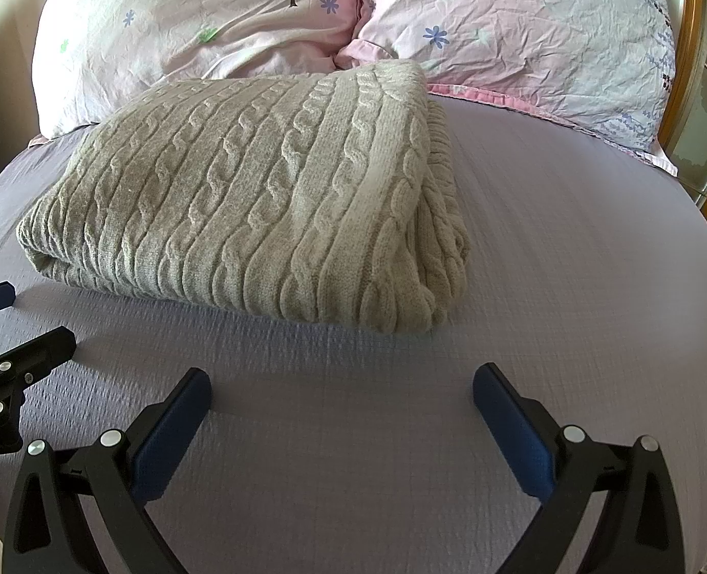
Q1. I'm trying to tell which is farther from the camera, the point at (x=246, y=498) or the point at (x=252, y=111).
A1. The point at (x=252, y=111)

Q2. I want to know how far the point at (x=569, y=54) is from the camera. [millimetres]
A2. 201 mm

Q3. Find the real distance, not the image one, between the point at (x=404, y=450) and the point at (x=569, y=54). [millimetres]
A3. 377 mm

Q4. Determine the distance from the point at (x=175, y=527) to the point at (x=252, y=111). [millimetres]
A4. 190 mm

Q5. Is the point at (x=404, y=450) or is the point at (x=436, y=93) the farther one from the camera?
A5. The point at (x=436, y=93)

